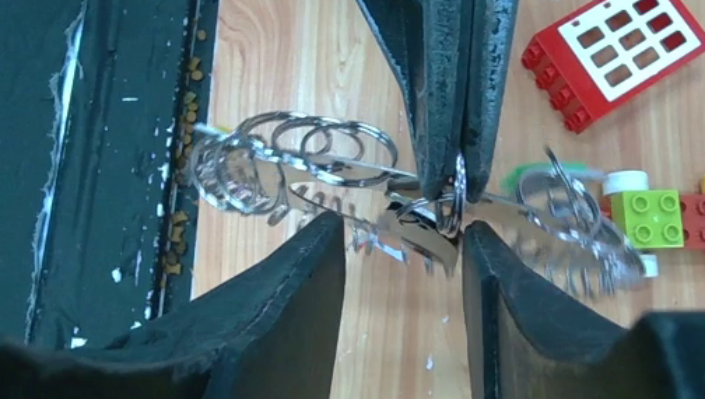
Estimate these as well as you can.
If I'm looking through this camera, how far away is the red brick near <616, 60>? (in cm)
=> 33.9 cm
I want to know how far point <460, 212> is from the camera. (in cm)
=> 12.4 cm
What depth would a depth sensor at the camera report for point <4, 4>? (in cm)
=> 39.0 cm
